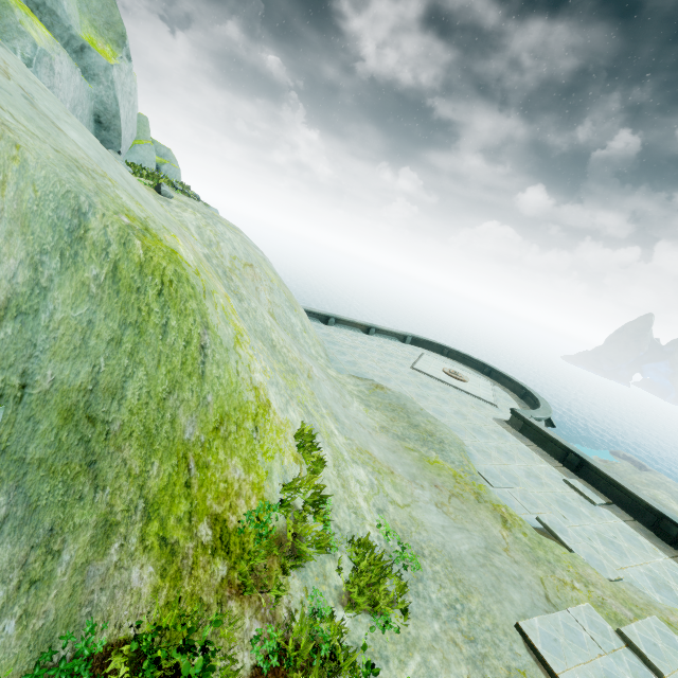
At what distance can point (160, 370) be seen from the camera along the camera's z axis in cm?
406

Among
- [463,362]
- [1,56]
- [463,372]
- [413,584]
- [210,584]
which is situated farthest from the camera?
[463,362]

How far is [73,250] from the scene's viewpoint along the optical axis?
352 cm

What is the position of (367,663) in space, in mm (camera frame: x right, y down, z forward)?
(306, 3539, 3695)

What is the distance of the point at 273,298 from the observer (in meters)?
15.6

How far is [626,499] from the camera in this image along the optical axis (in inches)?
538

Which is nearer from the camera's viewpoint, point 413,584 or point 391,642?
point 391,642

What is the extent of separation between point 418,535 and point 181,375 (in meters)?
6.35

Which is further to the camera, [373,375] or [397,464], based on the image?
[373,375]

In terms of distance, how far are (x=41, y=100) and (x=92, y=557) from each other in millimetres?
6052

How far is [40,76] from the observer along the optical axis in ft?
34.6

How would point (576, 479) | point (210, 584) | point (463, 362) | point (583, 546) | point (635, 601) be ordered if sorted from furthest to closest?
point (463, 362), point (576, 479), point (583, 546), point (635, 601), point (210, 584)

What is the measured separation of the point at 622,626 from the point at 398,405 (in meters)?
8.92

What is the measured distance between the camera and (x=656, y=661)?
6.35 metres

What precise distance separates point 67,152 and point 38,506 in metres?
3.90

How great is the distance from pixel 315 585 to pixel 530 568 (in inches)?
228

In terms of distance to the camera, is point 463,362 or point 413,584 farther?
point 463,362

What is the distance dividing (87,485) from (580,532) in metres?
13.8

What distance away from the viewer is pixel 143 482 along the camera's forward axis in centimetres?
379

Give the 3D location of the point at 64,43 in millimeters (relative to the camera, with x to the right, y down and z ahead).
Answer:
(-10352, -11110, 12766)

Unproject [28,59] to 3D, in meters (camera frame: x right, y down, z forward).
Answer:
(-8.92, -8.01, 9.73)

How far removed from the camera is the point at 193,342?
14.5 feet

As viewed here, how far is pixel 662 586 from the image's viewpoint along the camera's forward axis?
9898 mm
